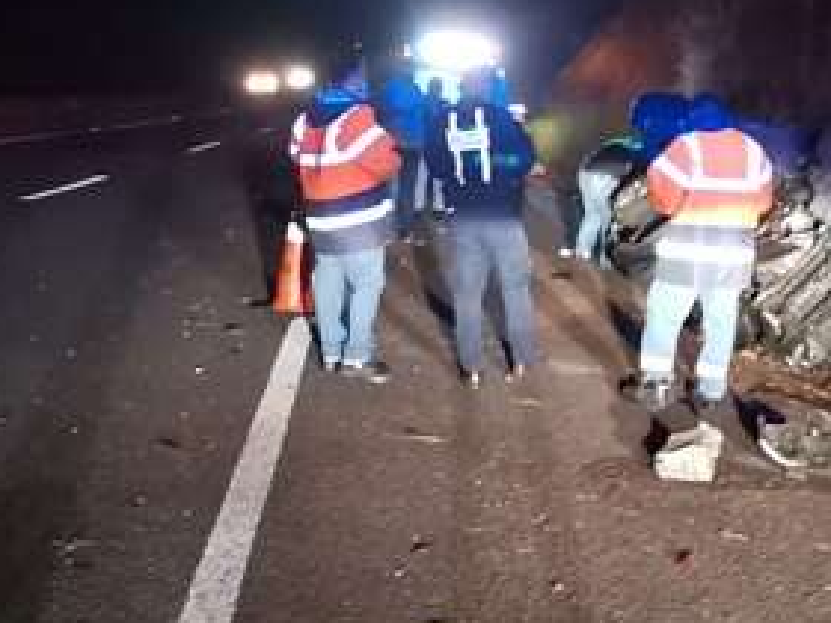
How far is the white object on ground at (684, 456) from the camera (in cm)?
515.2
